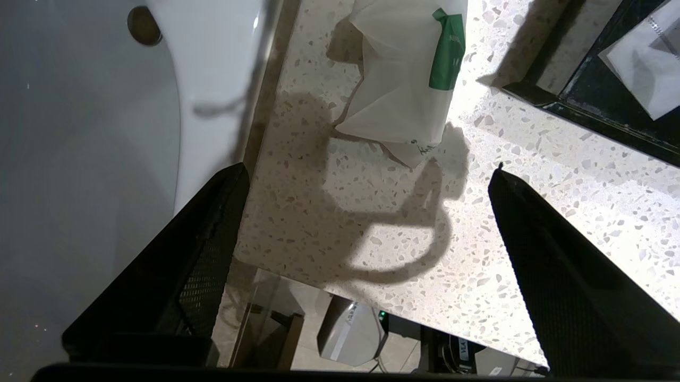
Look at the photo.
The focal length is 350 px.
**For this image, determine the depth of the spot at <391, 115>.
(a) 137 mm
(b) 65 mm**
(a) 137 mm

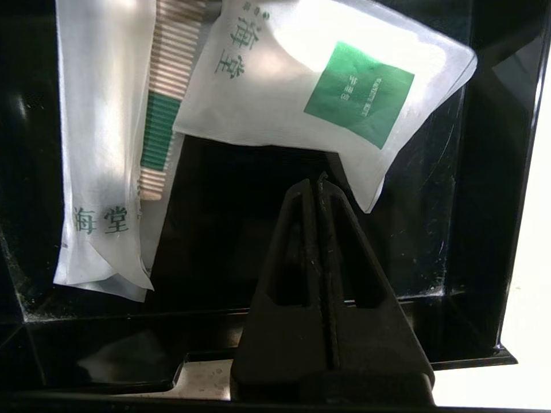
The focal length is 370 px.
**For this image, determine the depth of the spot at <412, 237>.
(a) 292 mm
(b) 512 mm
(c) 899 mm
(d) 166 mm**
(d) 166 mm

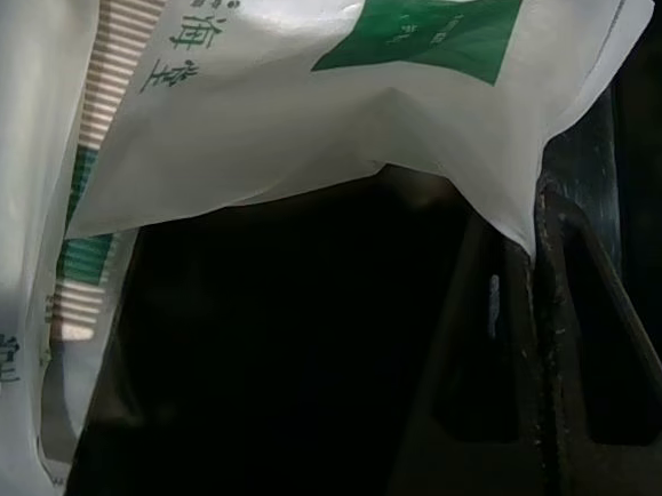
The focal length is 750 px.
**For this image, determine the depth of the spot at <7, 308>.
(a) 159 mm
(b) 38 mm
(c) 77 mm
(d) 18 mm**
(a) 159 mm

